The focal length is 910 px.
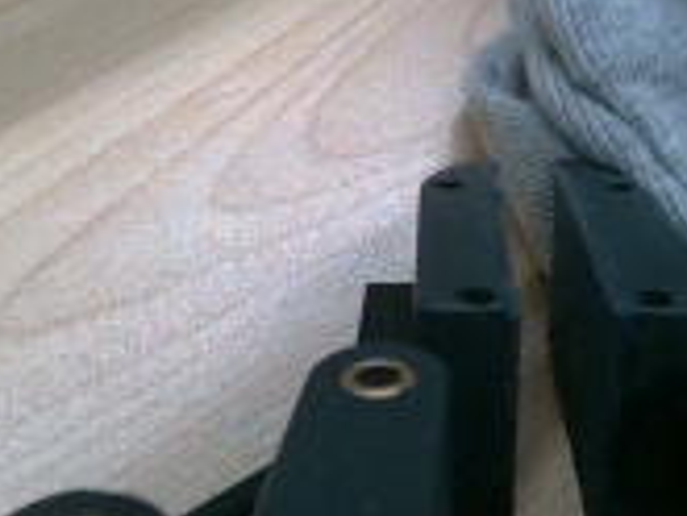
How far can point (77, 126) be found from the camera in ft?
0.41

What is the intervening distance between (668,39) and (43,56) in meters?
0.09

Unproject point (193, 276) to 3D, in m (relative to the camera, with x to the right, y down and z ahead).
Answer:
(-0.018, 0.002, 0.115)

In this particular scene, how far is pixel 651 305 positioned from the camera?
2.73 inches

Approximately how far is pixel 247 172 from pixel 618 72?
0.05m

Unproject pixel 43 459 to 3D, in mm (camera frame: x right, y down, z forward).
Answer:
(-32, 22, 104)

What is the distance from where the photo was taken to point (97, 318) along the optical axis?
112mm

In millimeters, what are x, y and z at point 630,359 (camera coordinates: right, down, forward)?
(22, 8, 68)

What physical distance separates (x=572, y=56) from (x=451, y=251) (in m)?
0.03

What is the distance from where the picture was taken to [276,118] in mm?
127

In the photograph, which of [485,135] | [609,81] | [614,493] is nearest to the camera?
[614,493]

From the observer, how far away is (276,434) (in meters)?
0.11

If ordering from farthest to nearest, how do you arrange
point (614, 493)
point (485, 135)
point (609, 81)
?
1. point (485, 135)
2. point (609, 81)
3. point (614, 493)

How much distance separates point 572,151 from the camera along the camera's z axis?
0.10 meters

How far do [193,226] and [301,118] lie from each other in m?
0.02

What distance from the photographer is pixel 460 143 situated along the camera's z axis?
0.13 m

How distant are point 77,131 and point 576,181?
69 mm

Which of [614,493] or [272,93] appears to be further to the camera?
[272,93]

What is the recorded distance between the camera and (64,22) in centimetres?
13.3

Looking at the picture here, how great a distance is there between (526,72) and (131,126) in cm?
5.4

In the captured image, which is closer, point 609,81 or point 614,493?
point 614,493

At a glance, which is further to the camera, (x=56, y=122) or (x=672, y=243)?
(x=56, y=122)

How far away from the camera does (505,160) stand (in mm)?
107
